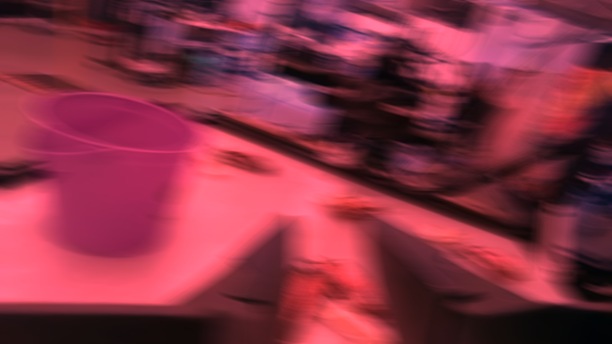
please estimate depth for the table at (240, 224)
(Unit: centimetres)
44.0 centimetres.

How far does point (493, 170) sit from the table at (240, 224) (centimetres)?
52.7 centimetres.

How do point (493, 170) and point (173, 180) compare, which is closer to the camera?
Point (173, 180).

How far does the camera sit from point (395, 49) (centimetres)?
56.5 centimetres.

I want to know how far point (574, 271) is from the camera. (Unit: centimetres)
70.0 centimetres.

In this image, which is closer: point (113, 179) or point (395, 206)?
Point (113, 179).

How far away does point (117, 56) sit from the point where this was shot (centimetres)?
468.4 centimetres.

